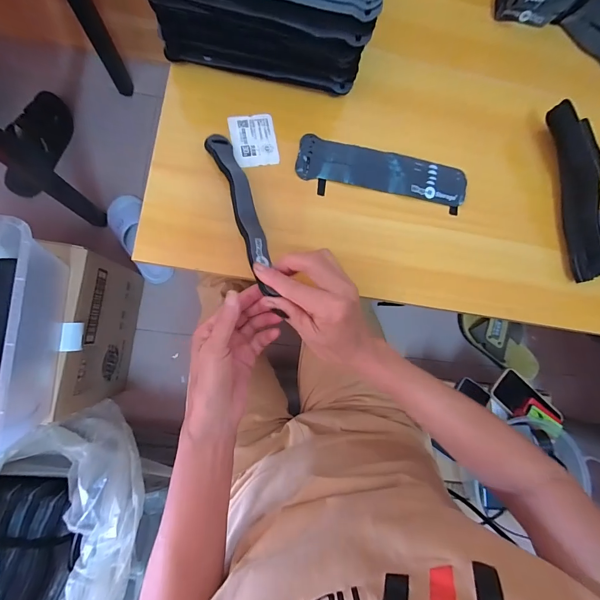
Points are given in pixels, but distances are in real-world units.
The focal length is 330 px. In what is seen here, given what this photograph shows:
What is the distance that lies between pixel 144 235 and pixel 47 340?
0.912 feet

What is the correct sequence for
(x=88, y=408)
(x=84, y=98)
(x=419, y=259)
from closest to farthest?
(x=419, y=259) < (x=88, y=408) < (x=84, y=98)

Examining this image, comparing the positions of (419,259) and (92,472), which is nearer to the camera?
(419,259)

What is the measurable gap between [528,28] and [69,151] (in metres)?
0.94

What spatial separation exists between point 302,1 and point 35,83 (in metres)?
0.94

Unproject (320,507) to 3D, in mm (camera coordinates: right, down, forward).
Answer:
(19, 197, 316)

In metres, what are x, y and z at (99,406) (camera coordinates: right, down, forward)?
(-0.397, 0.211, 0.663)

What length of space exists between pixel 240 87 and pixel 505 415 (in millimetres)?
777

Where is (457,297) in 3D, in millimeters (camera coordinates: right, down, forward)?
(185, -3, 392)

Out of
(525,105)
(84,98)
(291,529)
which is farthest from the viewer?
(84,98)

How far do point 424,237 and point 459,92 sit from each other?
0.21m

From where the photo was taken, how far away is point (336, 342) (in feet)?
0.95

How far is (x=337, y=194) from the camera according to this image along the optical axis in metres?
0.38

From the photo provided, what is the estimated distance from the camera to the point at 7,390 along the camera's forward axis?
383 millimetres

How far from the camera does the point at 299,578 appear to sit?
24.1 cm

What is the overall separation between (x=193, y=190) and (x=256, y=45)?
157 mm

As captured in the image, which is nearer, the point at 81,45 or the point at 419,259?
the point at 419,259

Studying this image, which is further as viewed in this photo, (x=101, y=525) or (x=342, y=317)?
(x=101, y=525)

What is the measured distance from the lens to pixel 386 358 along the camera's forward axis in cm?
31.4

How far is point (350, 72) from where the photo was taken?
1.182ft

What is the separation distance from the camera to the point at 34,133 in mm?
797

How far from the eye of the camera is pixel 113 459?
20.95 inches

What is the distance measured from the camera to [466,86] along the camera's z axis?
1.404 feet
